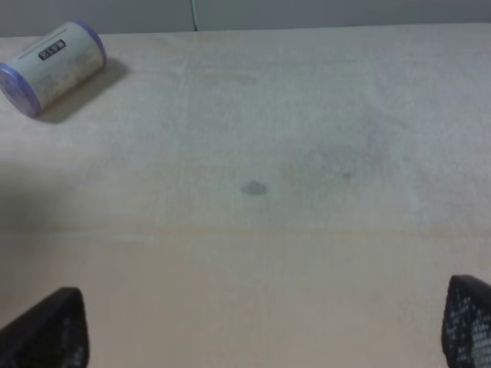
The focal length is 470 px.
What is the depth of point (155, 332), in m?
0.378
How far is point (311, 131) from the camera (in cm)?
52.9
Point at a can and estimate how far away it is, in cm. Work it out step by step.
Location: (50, 64)
Edge pixels: (7, 97), (95, 33)
Size in pixels = √((95 - 7)² + (97 - 33)²) = 109 px
Actual size ≈ 12.7 cm
Depth = focal length · actual size / size in pixels = 470 · 12.7 / 109 = 54.8 cm
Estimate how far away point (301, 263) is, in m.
0.416
